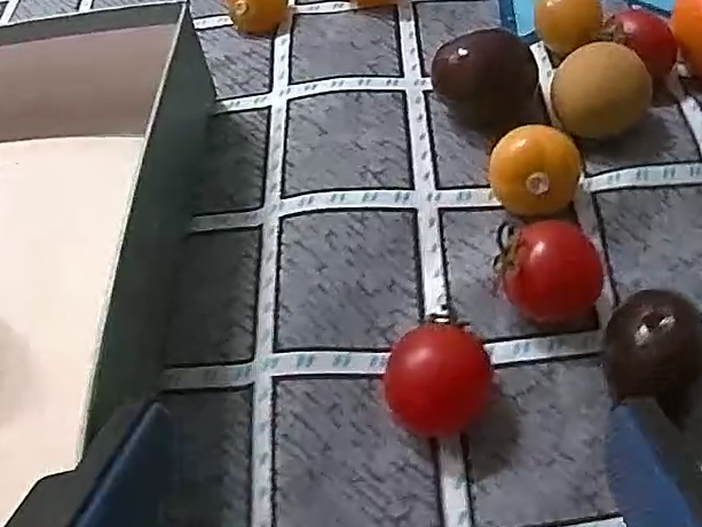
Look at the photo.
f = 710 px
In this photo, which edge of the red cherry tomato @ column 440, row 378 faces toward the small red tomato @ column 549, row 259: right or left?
Right
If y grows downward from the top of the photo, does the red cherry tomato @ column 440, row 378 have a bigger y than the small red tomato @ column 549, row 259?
Yes
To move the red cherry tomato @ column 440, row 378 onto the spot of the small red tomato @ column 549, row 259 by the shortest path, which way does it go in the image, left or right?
Right
